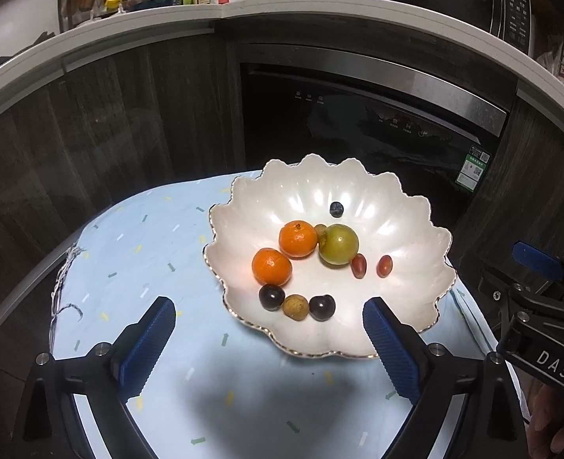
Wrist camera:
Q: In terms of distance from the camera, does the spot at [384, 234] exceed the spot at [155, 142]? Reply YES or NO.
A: NO
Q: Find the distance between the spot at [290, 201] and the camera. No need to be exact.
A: Approximately 343 millimeters
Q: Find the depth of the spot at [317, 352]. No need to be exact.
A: Approximately 170 millimeters
